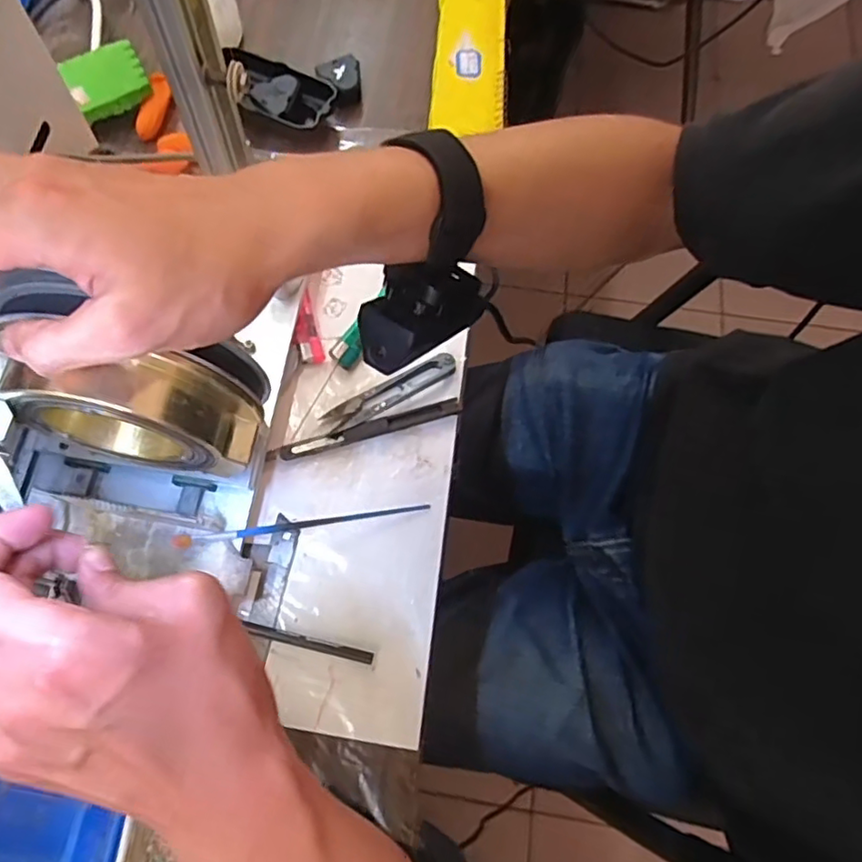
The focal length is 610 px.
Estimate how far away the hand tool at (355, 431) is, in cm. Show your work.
Edge pixels: (273, 456), (461, 404)
True span across the line of sight ≈ 13.6 cm
Span in the image = √((461 − 273)² + (456 − 404)²) = 195 px
Depth = focal length × true span / span in the image = 610 × 13.6 / 195 = 42.5 cm
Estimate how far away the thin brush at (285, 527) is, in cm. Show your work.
Edge pixels: (171, 542), (428, 509)
True span across the line of sight ≈ 17.0 cm
Span in the image = √((428 − 171)² + (542 − 509)²) = 259 px
Depth = focal length × true span / span in the image = 610 × 17.0 / 259 = 40.0 cm
